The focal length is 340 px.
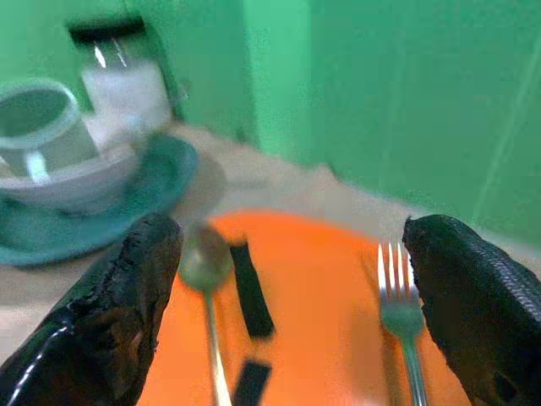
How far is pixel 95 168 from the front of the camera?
0.916 ft

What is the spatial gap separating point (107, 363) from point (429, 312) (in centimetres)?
7.5

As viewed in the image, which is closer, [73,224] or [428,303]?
[428,303]

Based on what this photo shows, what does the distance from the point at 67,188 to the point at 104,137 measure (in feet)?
0.291

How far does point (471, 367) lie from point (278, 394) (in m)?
0.135

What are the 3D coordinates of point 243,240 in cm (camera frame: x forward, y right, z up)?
(27.8, -2.1, -3.2)

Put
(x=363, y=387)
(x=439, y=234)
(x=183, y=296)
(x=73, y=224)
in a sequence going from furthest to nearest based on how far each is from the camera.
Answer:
1. (x=73, y=224)
2. (x=183, y=296)
3. (x=363, y=387)
4. (x=439, y=234)

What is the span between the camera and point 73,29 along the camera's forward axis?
16.31 inches

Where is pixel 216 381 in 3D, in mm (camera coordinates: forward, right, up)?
(191, -30, -100)

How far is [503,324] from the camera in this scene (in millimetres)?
63

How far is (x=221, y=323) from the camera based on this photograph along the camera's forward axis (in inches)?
8.71

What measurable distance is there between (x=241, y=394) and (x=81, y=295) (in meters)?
0.151

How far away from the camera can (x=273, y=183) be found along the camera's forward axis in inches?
14.03

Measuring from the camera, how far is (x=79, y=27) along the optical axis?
411 mm

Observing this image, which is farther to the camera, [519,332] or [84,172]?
[84,172]

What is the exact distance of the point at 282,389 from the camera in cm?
18.6

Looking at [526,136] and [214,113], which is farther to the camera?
[214,113]

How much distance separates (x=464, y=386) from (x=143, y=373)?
70 mm

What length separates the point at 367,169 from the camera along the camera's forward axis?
32.3cm

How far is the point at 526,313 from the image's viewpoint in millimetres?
60

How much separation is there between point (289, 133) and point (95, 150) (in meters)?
0.194

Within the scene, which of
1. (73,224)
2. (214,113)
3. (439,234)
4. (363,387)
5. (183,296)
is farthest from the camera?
(214,113)

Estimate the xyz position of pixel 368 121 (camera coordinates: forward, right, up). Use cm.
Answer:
(29.8, 8.4, 6.8)
